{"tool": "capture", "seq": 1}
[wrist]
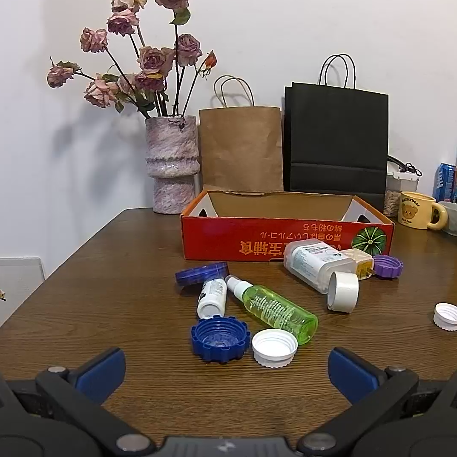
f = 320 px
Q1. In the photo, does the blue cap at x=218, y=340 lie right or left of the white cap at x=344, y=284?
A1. left

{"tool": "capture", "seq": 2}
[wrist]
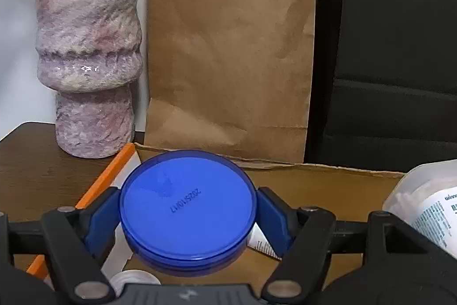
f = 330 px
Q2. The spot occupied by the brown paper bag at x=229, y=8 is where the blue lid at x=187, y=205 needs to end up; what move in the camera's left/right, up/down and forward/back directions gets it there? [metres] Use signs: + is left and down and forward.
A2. -0.046, -0.159, 0.221

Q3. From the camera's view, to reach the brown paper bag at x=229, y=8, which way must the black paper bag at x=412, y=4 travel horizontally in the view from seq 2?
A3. left

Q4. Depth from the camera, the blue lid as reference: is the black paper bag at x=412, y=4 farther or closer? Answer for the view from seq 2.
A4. farther

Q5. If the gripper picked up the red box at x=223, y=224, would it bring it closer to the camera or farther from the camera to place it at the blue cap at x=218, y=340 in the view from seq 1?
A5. closer

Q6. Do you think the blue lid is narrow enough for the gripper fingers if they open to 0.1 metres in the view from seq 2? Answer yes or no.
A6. Yes.

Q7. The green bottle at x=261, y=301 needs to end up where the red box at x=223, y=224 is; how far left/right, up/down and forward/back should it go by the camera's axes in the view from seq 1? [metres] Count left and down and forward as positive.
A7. 0.040, -0.099, 0.138

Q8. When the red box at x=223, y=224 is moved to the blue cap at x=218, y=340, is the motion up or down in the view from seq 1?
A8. down

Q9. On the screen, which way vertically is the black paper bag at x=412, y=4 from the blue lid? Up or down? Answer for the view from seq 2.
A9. up

